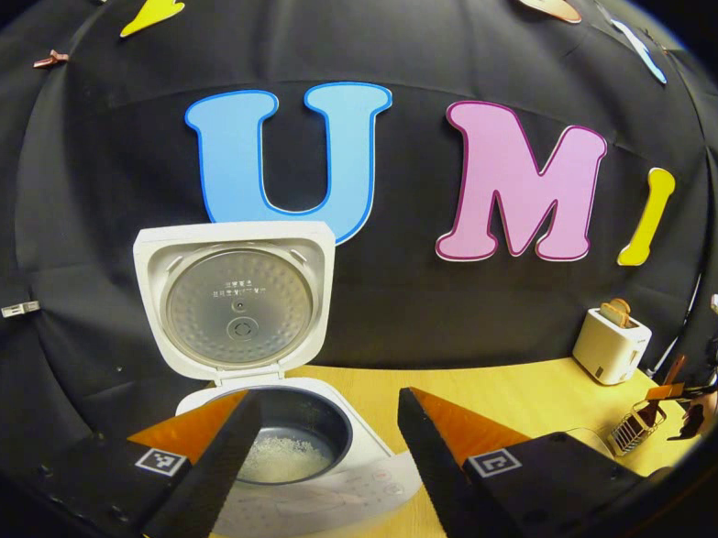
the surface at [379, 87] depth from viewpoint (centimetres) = 36.7
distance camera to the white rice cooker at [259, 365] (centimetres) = 39.3
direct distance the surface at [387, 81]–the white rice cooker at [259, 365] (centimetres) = 52.6
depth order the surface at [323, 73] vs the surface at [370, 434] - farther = surface at [323, 73]
